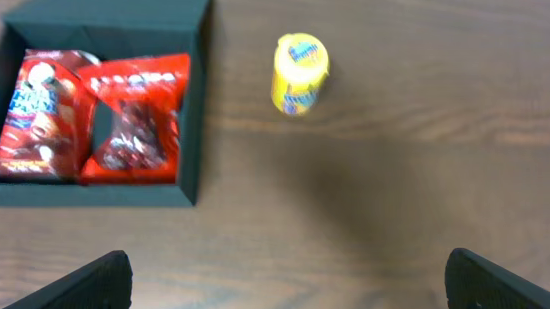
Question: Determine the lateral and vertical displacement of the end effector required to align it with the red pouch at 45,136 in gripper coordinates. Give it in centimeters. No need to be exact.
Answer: 24 cm to the left, then 4 cm down

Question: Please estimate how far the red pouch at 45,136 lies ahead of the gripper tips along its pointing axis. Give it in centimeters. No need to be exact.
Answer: About 22 cm

